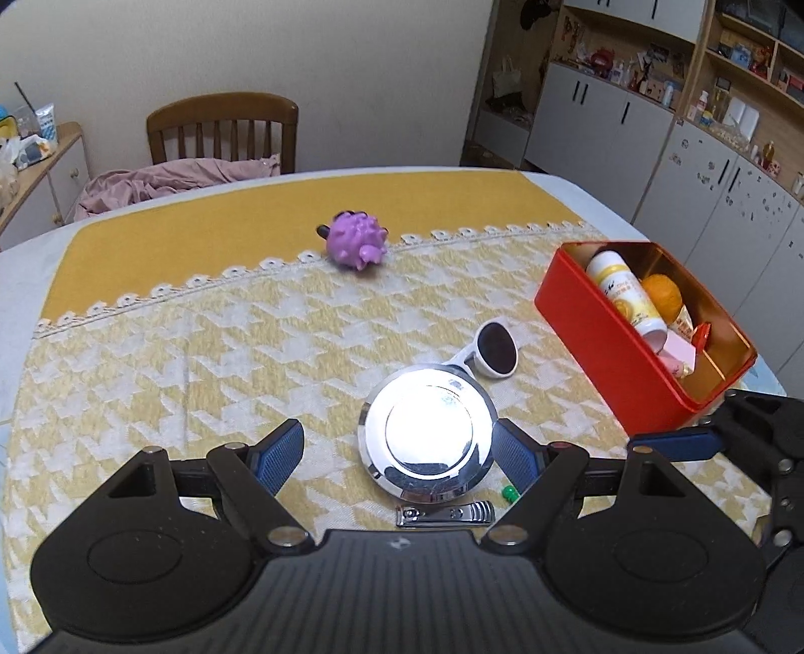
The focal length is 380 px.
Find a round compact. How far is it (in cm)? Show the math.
Pixel: (425, 425)
Edges: (419, 503), (433, 364)
Apparent size = √((433 - 419)² + (503 - 364)²) = 140 px
True size ≈ 7.5 cm
Depth = focal length · true size / apparent size = 380 · 7.5 / 140 = 20.4 cm
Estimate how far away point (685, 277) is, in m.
0.33
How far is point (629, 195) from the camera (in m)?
1.80
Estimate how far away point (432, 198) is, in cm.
44.9
